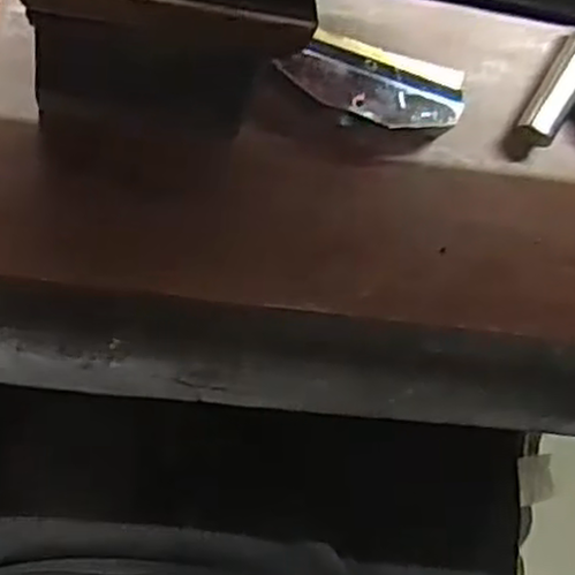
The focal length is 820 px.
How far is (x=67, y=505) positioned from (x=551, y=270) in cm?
45.9

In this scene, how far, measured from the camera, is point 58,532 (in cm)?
38.7

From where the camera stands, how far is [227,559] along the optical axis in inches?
14.66

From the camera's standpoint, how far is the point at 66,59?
0.24 metres

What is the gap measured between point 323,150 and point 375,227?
3.1 centimetres

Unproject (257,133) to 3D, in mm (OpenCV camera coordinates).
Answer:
(-10, -47, 263)

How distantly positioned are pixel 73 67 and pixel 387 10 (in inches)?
4.25

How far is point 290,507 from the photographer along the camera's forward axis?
594 millimetres

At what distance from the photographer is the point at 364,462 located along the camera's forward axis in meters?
0.57

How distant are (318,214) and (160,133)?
59 millimetres

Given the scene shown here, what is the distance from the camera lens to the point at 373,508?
564 mm

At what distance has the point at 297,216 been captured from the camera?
0.893 ft

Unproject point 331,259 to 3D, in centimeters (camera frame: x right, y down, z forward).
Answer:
(1.3, -0.8, 27.7)

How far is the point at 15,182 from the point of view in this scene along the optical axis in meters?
0.25

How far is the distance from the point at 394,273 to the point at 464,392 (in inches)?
2.36

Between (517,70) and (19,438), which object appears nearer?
(517,70)

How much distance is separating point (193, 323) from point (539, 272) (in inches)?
4.80

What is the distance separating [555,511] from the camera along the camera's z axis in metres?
1.23

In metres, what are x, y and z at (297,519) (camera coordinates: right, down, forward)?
(0.007, 0.169, 0.590)

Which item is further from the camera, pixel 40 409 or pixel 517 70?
pixel 40 409
